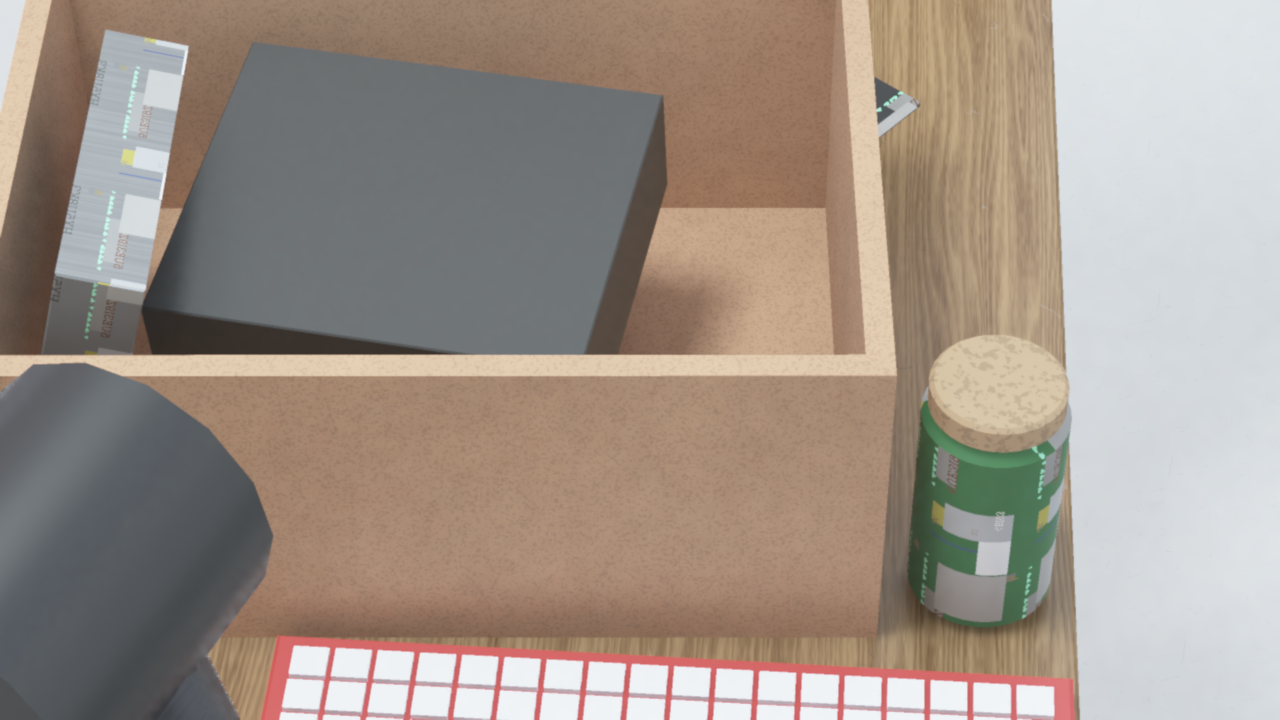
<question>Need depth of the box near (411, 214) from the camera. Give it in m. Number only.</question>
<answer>1.43</answer>
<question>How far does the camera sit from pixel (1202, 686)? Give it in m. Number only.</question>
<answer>2.50</answer>
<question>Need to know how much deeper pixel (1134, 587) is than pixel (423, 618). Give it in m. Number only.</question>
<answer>1.15</answer>
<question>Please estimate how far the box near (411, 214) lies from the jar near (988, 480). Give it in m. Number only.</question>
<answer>0.29</answer>
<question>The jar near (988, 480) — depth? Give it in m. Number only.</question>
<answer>1.36</answer>
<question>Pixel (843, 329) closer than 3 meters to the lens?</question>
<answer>Yes.</answer>
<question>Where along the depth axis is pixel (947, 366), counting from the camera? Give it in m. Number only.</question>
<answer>1.37</answer>
